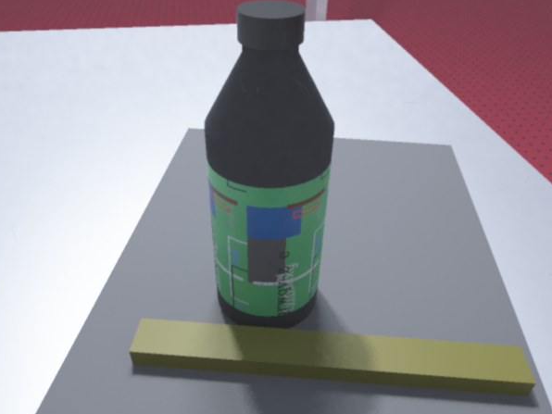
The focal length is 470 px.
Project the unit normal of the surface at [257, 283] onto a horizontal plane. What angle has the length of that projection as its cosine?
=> approx. 0°
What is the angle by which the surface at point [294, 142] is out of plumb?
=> approx. 29°
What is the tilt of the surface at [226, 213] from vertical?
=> approx. 0°
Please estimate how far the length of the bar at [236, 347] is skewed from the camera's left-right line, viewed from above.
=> approx. 4°
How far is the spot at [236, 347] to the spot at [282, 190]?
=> approx. 9.8 centimeters
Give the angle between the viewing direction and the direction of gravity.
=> approx. 53°
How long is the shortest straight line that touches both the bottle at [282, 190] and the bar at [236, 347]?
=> approx. 0.6 centimeters
